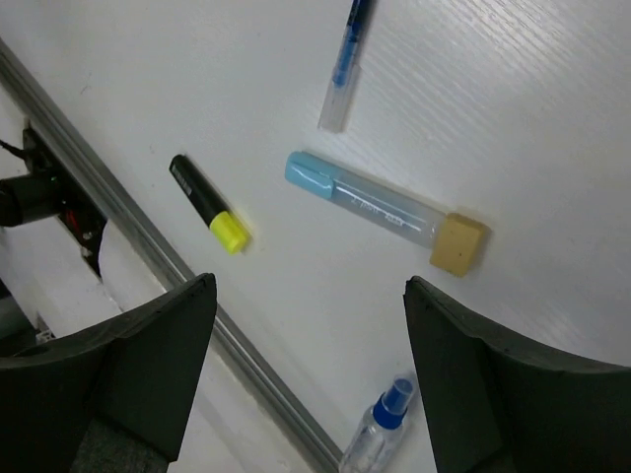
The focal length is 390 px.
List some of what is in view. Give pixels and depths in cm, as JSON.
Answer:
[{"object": "light-blue marker", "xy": [380, 207], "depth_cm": 24.5}]

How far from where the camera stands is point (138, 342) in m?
0.089

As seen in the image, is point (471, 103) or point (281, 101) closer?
point (471, 103)

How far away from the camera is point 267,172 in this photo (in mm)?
307

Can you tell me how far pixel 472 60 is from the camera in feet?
0.647

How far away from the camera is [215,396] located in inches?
18.73

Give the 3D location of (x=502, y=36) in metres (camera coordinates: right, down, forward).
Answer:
(0.087, -0.096, 0.186)

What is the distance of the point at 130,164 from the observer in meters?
0.423

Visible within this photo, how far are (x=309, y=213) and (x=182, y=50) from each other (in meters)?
0.173

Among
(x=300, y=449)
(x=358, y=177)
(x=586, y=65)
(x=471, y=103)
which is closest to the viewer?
(x=586, y=65)

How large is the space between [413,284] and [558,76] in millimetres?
128

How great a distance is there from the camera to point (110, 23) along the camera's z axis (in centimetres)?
36.1

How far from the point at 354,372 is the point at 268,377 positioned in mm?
121

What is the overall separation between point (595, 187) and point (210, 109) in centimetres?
27.5

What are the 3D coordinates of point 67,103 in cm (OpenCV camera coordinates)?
(-31.0, -15.7, 46.2)

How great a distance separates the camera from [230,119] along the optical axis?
1.021ft

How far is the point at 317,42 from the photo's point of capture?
244 mm

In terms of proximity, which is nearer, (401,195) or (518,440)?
(518,440)
